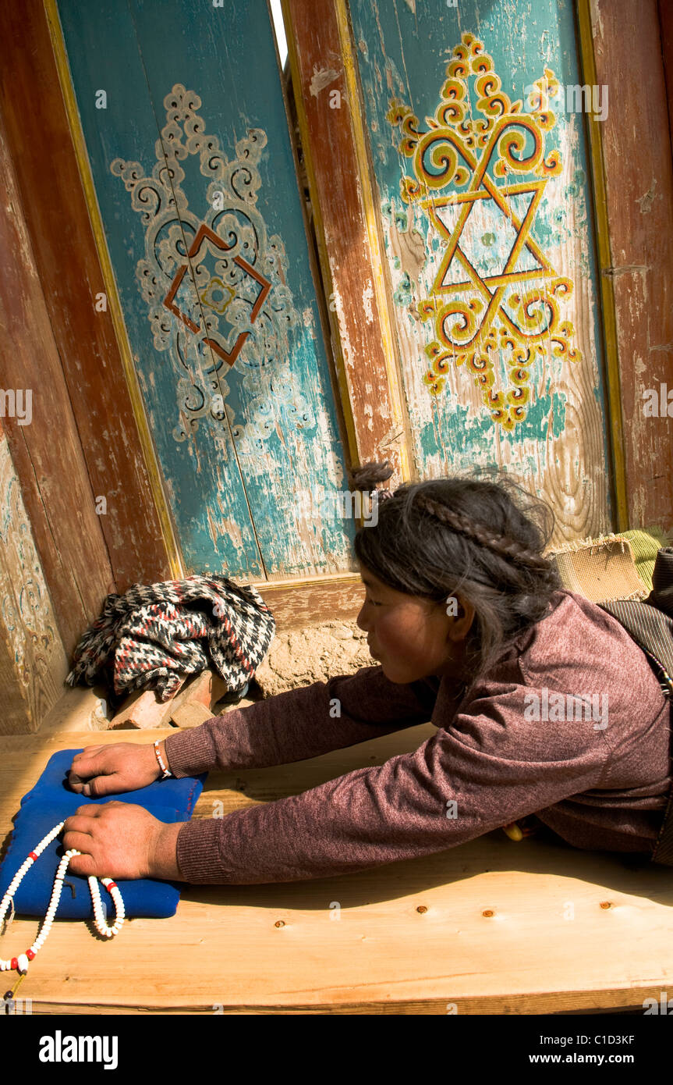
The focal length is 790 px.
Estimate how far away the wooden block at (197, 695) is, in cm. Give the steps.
Opposite edges: (214, 672), (161, 727)
Real size ≈ 29.6 cm
Apparent size = √((214 - 161)² + (727 - 672)²) = 76 px
Distance from the camera = focal length × real size / apparent size = 790 × 29.6 / 76 = 307.7 cm
